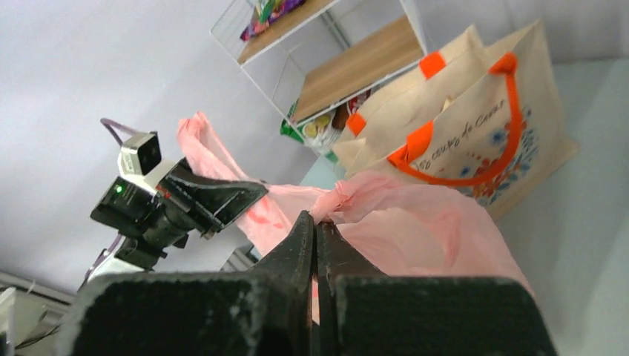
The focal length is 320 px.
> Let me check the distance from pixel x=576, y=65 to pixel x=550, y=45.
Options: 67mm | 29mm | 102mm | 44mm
67mm
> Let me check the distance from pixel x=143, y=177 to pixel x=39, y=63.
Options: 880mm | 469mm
469mm
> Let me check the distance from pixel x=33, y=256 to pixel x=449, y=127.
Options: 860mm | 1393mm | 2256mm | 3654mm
860mm
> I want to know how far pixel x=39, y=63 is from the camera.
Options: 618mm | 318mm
618mm
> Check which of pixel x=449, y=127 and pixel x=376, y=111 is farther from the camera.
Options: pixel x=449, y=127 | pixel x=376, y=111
pixel x=376, y=111
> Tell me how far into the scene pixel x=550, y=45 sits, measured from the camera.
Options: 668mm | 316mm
668mm
